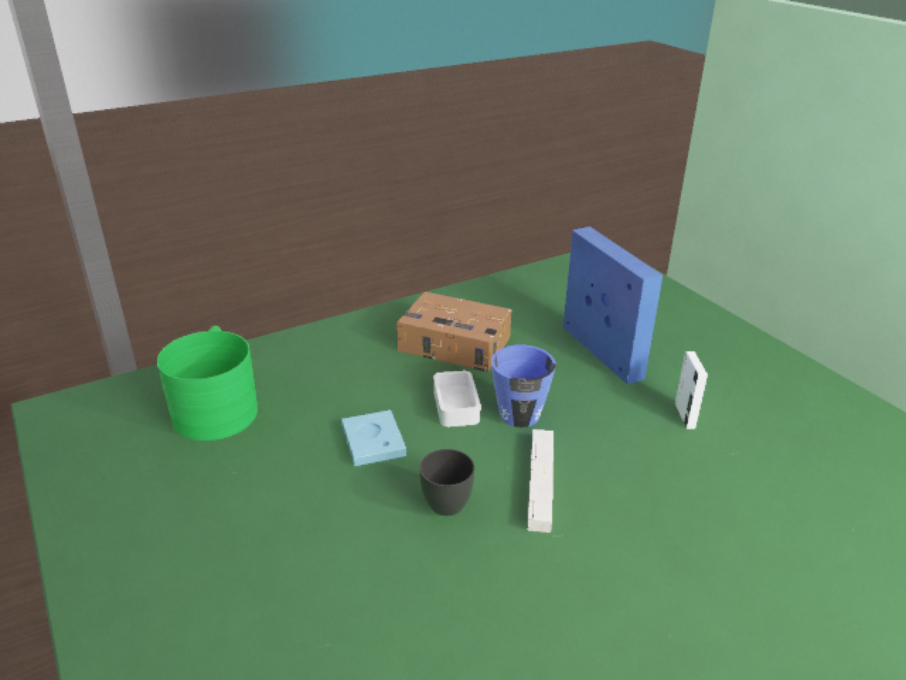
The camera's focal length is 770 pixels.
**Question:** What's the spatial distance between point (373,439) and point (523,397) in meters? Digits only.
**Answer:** 0.15

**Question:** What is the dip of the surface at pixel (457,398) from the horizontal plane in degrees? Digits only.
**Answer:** 0

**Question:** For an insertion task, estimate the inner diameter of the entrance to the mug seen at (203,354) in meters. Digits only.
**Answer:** 0.09

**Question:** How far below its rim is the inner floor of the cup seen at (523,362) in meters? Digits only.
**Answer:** 0.06

